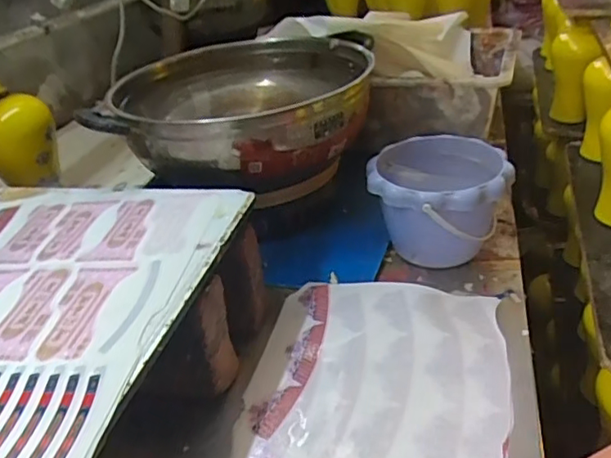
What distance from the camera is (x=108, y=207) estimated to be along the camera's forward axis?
1.926ft

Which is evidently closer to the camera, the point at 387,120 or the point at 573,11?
the point at 387,120

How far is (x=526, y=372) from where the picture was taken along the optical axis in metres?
0.530

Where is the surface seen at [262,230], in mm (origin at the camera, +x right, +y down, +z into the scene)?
(-56, 2, 737)

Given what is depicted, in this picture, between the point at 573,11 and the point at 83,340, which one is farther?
the point at 573,11

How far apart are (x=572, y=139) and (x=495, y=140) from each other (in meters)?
0.273

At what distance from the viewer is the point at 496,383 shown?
513 millimetres

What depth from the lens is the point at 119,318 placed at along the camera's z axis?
16.93 inches

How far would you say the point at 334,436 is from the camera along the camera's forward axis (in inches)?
18.67

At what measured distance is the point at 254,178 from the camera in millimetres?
629

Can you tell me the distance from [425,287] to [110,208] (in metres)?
0.348

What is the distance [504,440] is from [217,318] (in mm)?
258

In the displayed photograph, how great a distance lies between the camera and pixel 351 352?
55.4 centimetres

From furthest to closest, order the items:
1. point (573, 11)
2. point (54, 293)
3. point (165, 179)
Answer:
point (573, 11) → point (165, 179) → point (54, 293)

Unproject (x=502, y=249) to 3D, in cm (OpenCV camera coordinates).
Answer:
(24.1, 2.5, 69.1)

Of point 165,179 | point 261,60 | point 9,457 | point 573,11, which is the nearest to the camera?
point 9,457

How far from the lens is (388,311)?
0.595 metres

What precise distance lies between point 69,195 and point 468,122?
0.605m

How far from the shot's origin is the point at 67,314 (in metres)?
0.446

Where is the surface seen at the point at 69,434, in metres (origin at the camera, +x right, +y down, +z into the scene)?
(-0.143, 0.125, 0.344)

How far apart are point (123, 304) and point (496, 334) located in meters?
0.358

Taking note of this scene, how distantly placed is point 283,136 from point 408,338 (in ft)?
0.815

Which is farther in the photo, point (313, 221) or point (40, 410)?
point (313, 221)
